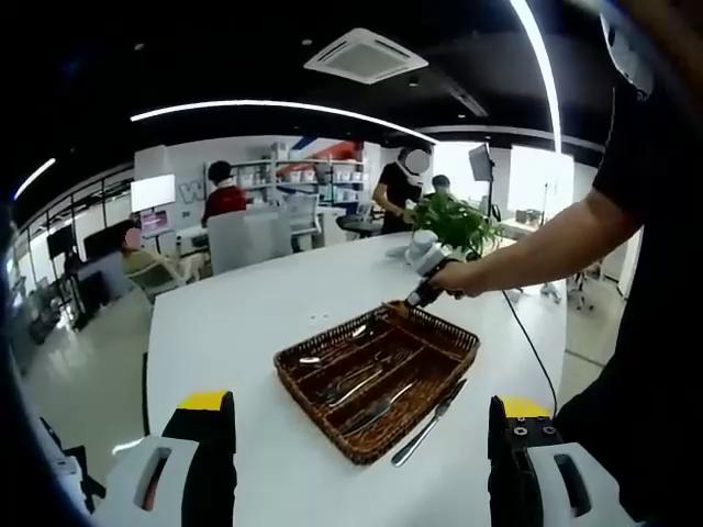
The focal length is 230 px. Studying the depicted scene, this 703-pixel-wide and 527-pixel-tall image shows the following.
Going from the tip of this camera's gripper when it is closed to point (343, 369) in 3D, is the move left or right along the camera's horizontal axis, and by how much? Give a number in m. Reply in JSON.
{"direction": "left", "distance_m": 0.036}

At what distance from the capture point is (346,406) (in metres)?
0.317

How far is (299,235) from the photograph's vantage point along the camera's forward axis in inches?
119.24

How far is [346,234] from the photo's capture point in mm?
3372

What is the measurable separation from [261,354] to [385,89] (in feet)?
13.737

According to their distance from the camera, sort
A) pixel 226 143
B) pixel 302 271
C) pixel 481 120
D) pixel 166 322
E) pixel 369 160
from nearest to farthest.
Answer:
pixel 166 322 → pixel 302 271 → pixel 481 120 → pixel 226 143 → pixel 369 160

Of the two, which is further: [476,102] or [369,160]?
[369,160]

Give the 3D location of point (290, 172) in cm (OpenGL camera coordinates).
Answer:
(-174.4, 265.4, -484.3)

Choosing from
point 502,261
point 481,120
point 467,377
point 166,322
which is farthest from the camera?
point 481,120

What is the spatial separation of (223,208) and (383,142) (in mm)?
5282

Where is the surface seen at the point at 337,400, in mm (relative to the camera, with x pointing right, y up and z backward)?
(-44, -197, -357)

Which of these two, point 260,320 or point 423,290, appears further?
point 260,320

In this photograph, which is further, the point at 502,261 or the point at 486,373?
the point at 486,373

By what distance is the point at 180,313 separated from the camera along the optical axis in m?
0.576

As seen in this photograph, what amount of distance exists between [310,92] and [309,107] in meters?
0.282

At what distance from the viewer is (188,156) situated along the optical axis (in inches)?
136.68

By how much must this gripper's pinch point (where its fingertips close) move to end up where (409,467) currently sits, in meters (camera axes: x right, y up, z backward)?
(0.065, -0.202, -0.118)

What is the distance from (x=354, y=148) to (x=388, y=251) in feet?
18.223

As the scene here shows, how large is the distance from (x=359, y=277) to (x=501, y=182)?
188.69 inches

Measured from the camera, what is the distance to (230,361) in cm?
42.1

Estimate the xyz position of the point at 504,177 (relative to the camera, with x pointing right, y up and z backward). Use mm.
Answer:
(3000, 2288, -3876)

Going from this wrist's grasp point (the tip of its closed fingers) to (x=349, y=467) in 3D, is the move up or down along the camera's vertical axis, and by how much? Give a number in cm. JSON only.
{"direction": "down", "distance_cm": 20.0}

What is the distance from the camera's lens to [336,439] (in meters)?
0.263

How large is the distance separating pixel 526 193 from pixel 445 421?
196.28 inches

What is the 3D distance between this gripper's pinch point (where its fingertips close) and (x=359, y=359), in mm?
332

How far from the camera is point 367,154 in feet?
18.570

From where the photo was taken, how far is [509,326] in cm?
55.6
